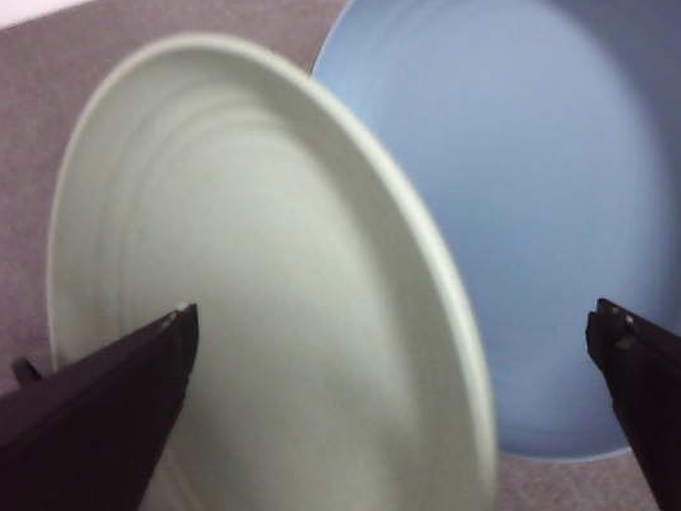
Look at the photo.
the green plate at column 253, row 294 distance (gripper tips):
7.2cm.
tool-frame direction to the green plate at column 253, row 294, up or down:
Down.
